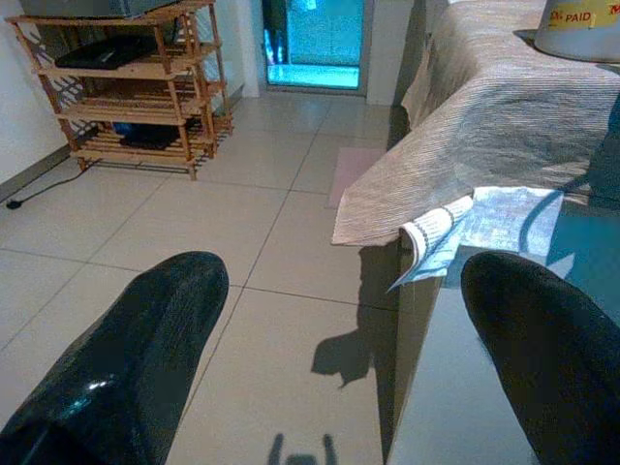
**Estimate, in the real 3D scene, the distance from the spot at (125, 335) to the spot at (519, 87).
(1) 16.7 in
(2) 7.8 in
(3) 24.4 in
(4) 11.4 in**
(4)

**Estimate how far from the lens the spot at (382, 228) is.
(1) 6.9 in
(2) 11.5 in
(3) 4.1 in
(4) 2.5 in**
(2)

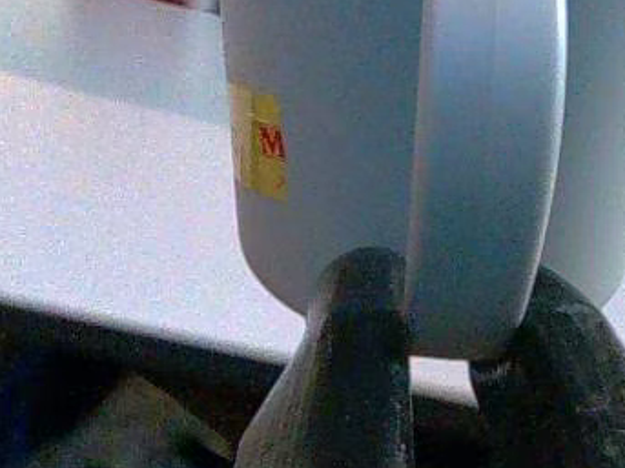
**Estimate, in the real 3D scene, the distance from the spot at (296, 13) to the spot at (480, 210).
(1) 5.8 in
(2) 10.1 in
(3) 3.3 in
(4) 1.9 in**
(4)

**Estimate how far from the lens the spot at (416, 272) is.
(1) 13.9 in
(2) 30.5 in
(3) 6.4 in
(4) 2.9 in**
(4)

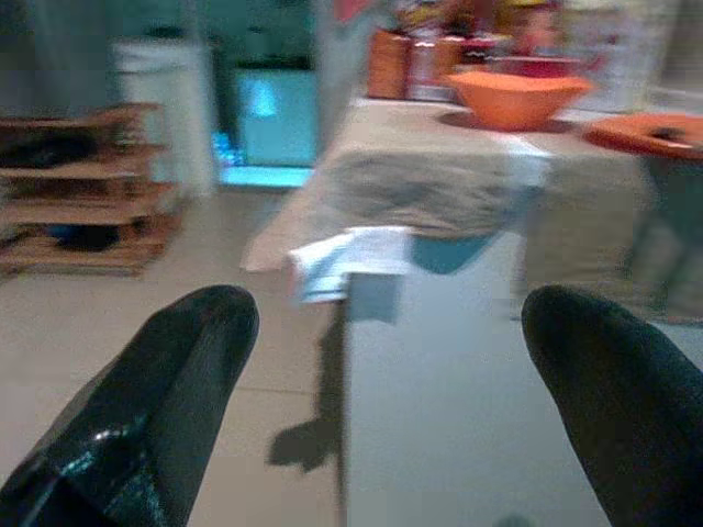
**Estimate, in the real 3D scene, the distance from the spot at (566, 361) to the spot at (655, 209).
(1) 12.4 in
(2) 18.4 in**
(2)

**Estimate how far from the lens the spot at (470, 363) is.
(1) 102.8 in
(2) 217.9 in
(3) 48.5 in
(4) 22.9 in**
(4)

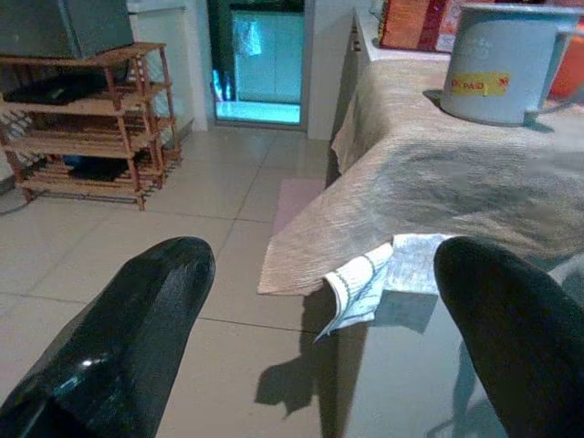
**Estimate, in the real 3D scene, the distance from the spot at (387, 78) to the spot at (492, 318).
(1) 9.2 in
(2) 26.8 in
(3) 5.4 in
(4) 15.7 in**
(4)

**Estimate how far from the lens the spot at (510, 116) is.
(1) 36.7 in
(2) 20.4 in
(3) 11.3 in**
(3)

